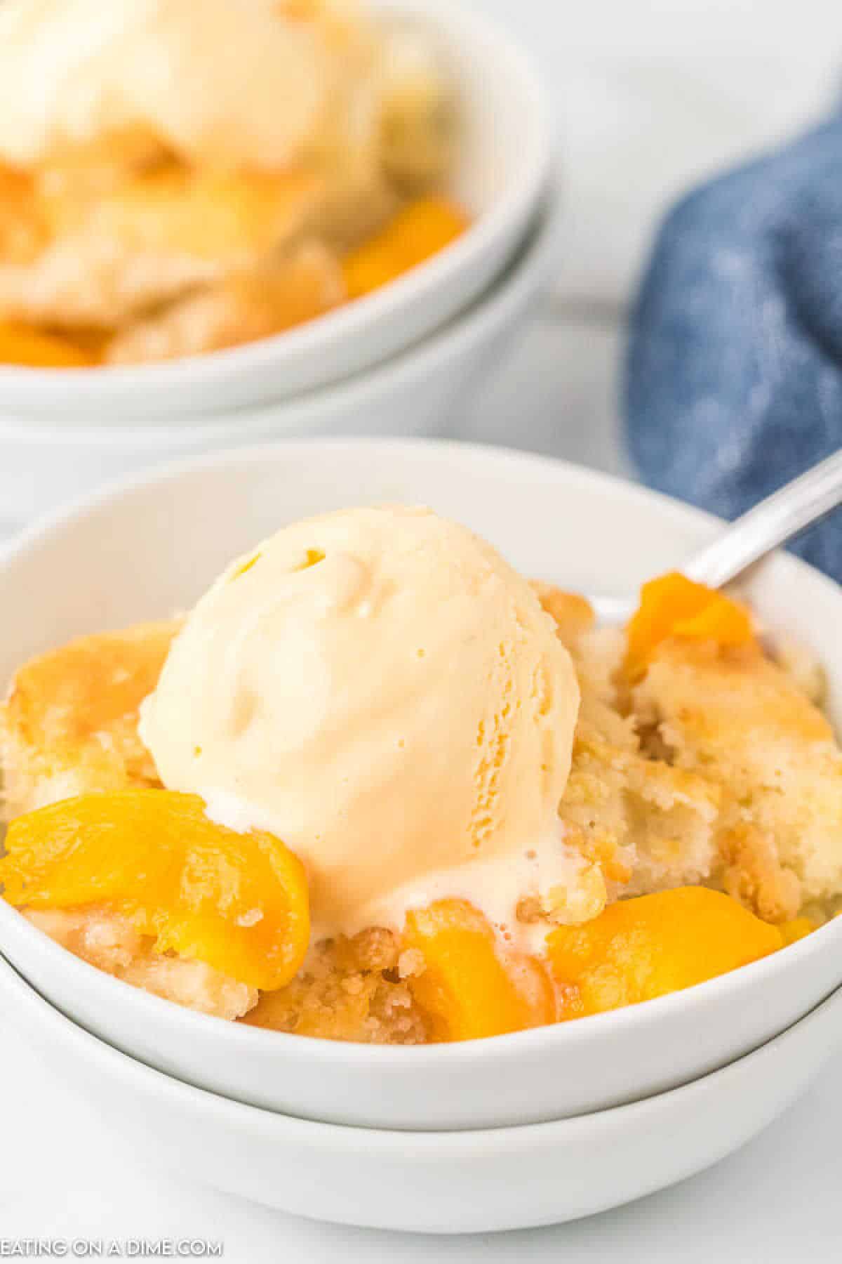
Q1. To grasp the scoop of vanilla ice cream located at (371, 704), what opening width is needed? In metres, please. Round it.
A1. 0.06

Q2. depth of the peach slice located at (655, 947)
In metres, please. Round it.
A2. 0.33

